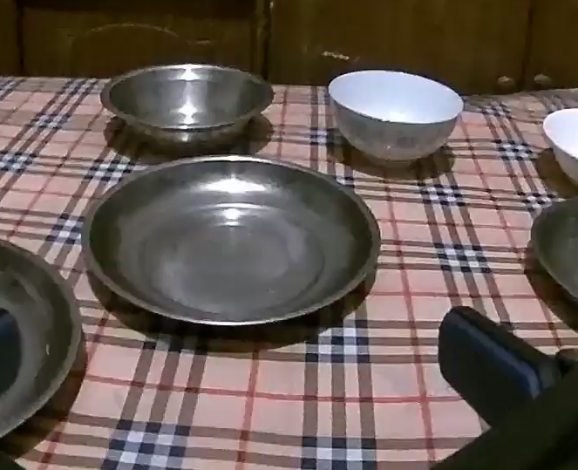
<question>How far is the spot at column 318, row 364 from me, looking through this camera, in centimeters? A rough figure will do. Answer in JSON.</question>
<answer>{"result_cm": 38}</answer>
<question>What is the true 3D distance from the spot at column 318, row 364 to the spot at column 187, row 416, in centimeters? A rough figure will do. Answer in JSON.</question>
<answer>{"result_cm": 9}</answer>
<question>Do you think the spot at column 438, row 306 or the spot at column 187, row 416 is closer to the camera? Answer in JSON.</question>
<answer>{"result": "spot at column 187, row 416"}</answer>
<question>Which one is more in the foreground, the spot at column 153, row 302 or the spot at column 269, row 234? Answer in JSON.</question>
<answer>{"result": "spot at column 153, row 302"}</answer>
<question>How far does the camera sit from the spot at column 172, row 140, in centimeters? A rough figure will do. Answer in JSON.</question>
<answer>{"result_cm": 58}</answer>
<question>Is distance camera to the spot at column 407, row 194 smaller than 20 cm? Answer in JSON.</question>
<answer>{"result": false}</answer>
